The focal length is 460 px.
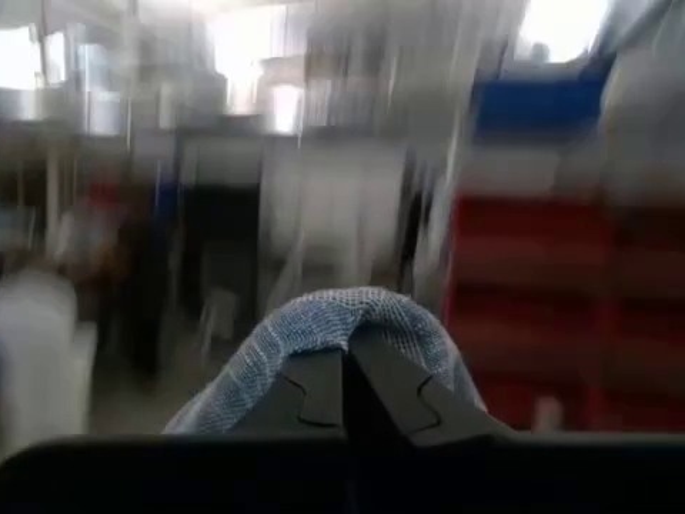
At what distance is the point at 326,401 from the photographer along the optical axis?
0.219 ft

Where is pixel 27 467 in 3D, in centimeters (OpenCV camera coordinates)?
(-2.4, 1.6, 3.3)

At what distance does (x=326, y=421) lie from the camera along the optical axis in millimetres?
62

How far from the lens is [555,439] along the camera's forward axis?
0.123ft

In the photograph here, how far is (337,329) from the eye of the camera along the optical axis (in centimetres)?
9.6

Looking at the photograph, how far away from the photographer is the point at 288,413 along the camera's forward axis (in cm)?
6.3

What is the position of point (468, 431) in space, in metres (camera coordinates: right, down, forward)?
(0.016, 0.022, 0.060)

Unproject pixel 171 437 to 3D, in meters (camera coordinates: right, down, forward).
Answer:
(-0.013, 0.014, 0.034)

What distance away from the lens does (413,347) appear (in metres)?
0.11

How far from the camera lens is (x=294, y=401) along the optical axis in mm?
66

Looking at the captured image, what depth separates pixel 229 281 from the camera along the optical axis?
9.772ft

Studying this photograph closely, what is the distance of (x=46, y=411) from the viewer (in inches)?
62.62
